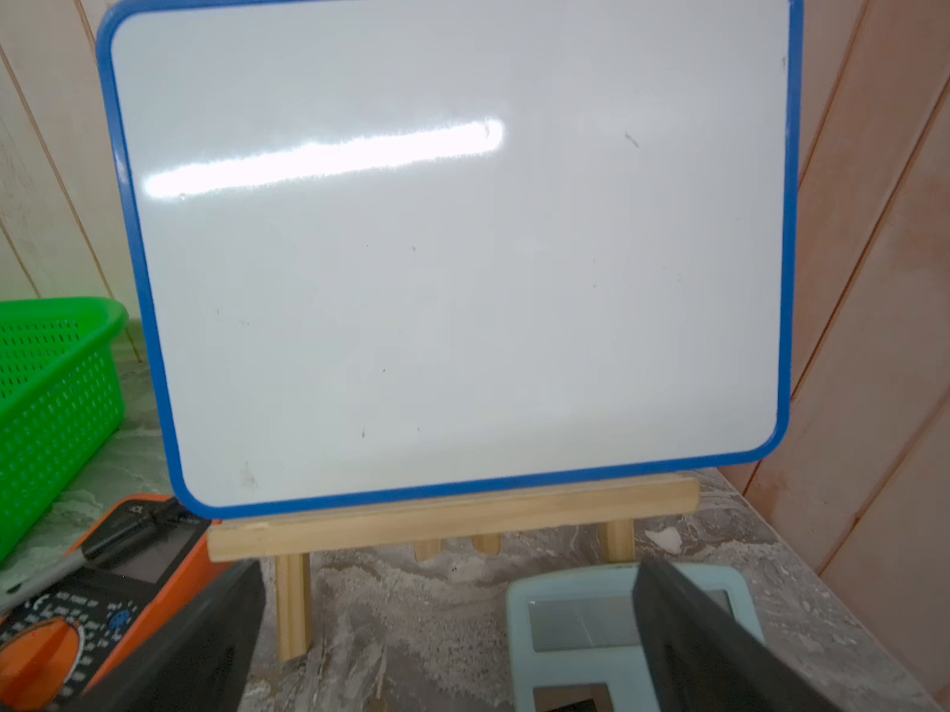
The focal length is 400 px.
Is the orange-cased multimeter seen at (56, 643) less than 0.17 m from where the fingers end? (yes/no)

no

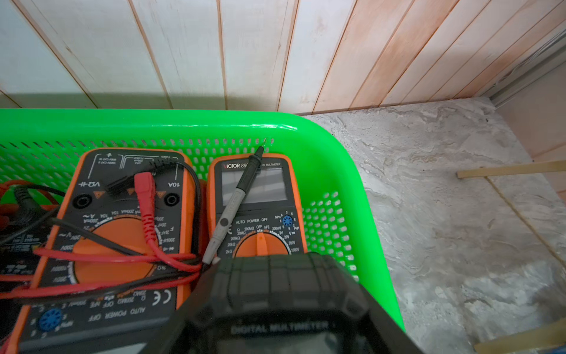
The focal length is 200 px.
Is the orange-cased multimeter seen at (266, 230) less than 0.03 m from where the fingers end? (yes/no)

no

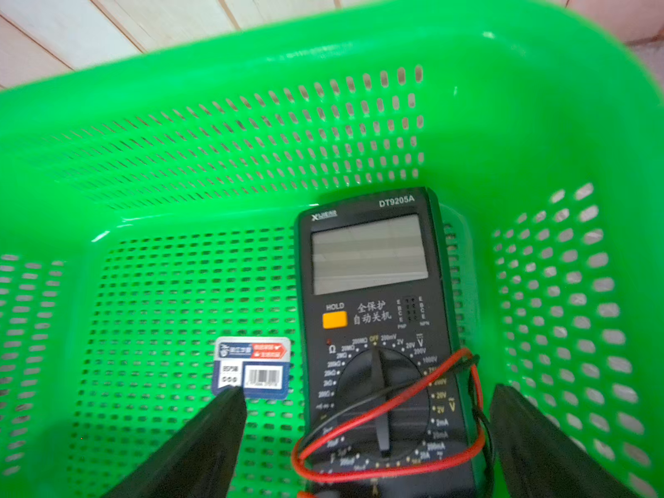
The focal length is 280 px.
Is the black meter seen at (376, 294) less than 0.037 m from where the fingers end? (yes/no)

no

